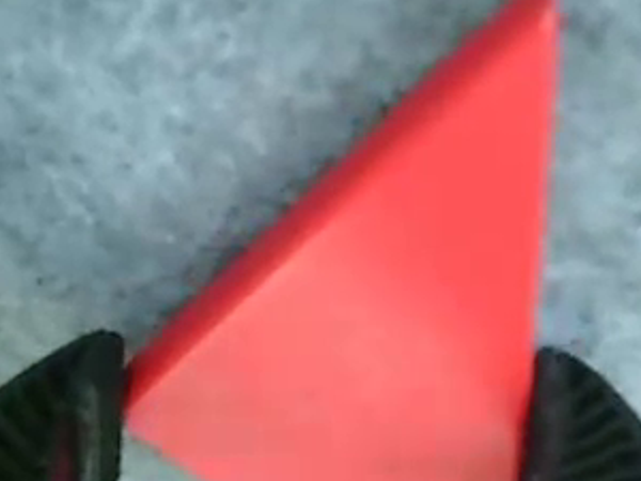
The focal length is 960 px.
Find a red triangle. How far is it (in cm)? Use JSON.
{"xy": [340, 385], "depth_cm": 10.6}
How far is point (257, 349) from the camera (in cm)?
10.5
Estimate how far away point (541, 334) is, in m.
0.115
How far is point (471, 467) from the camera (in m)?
0.110
